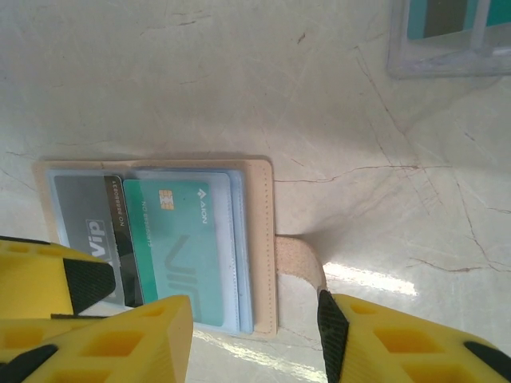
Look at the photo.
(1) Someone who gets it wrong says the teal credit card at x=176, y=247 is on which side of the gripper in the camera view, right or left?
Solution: right
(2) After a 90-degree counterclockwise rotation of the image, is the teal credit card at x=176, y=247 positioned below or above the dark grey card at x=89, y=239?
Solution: above
